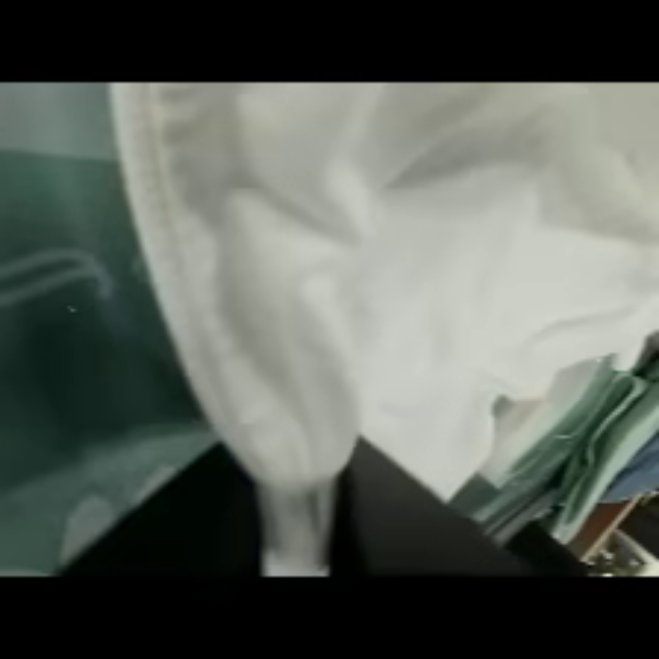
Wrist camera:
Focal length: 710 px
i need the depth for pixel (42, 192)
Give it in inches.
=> approximately 3.9 inches
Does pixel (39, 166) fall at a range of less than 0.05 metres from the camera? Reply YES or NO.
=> NO
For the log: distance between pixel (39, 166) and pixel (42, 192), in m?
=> approximately 0.004 metres
